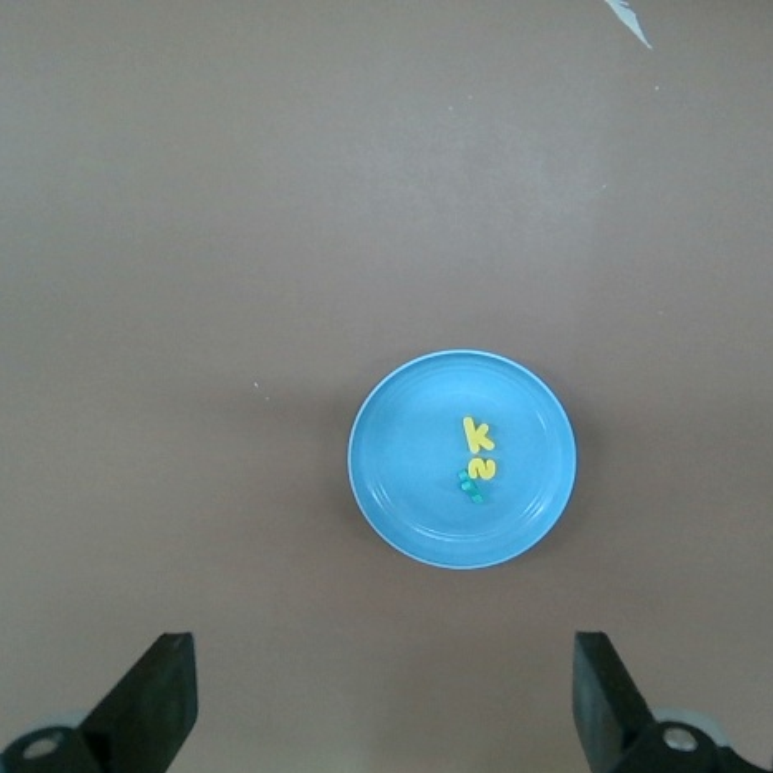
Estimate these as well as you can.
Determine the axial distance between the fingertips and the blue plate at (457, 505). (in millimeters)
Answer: 416 millimeters
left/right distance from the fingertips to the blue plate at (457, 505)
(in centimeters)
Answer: right 3.7 centimeters
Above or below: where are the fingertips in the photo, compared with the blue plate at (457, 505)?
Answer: below
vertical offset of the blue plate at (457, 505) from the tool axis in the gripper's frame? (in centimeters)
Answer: down 6.7 centimeters
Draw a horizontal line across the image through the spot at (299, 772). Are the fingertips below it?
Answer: no
